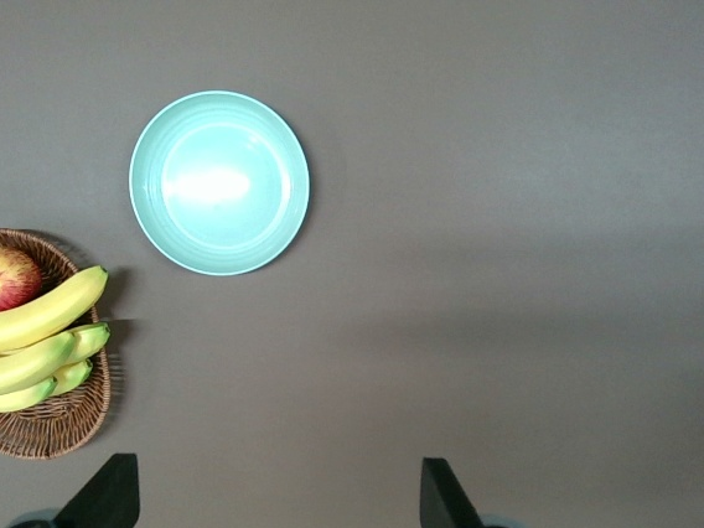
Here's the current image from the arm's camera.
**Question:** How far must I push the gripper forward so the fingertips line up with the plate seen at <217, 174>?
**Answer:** 395 millimetres.

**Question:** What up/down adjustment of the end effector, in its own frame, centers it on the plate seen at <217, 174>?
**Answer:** Up by 174 millimetres.

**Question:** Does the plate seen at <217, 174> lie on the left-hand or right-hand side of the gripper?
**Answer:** Left.

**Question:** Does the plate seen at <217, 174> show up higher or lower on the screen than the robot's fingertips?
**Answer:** Higher.

